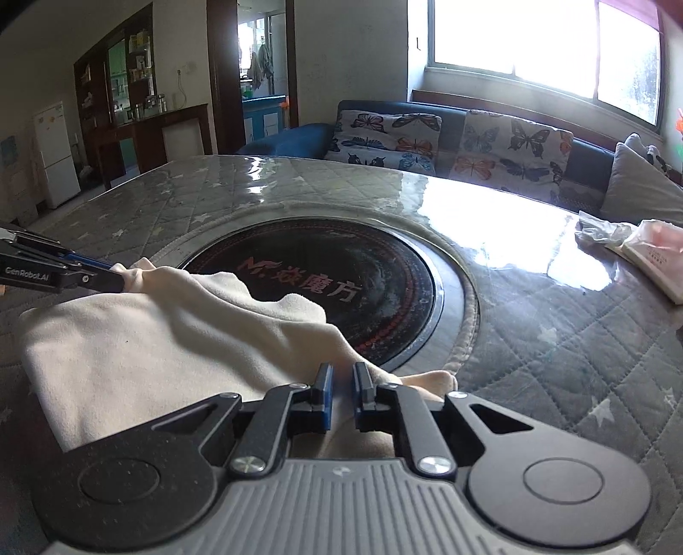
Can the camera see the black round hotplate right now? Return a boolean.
True
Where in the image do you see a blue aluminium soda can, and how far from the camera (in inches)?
No blue aluminium soda can in this image.
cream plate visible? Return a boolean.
False
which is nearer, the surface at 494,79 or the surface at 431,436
The surface at 431,436.
